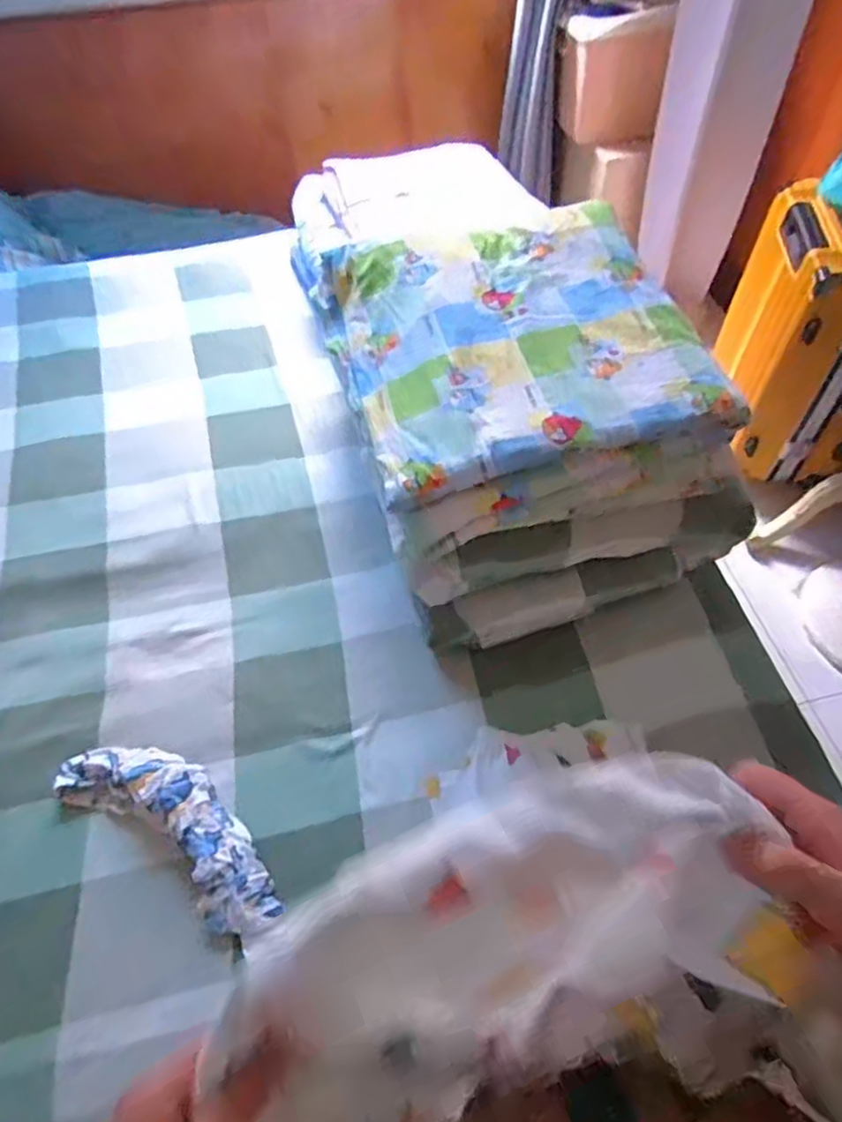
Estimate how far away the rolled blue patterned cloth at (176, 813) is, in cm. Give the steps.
Edge pixels: (87, 750), (278, 917)
Real span ≈ 34.4 cm
Apparent span = √((278 - 87)² + (917 - 750)²) = 254 px
Focal length ≈ 680 px
Depth = focal length × real span / apparent span = 680 × 34.4 / 254 = 92.1 cm
